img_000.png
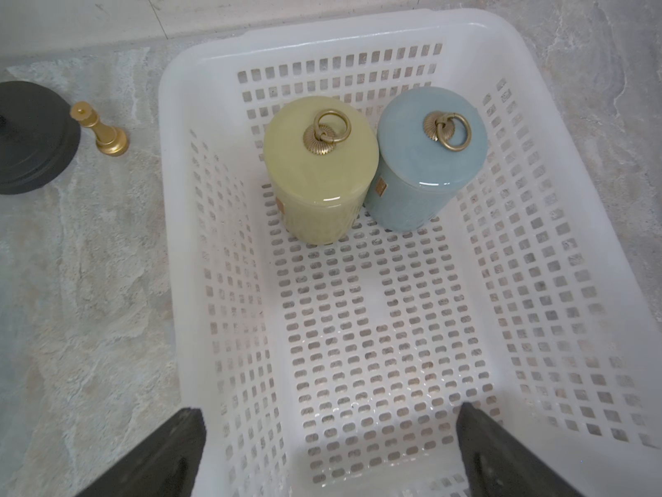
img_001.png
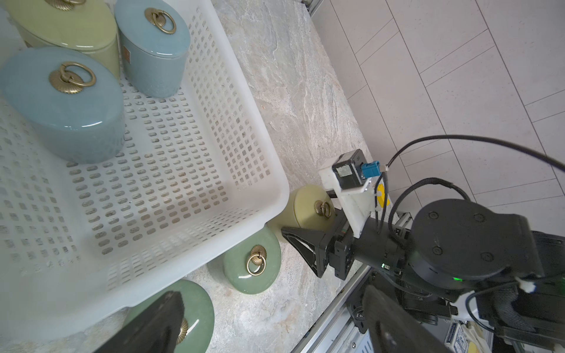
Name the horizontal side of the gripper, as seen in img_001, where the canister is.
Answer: left
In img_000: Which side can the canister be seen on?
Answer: right
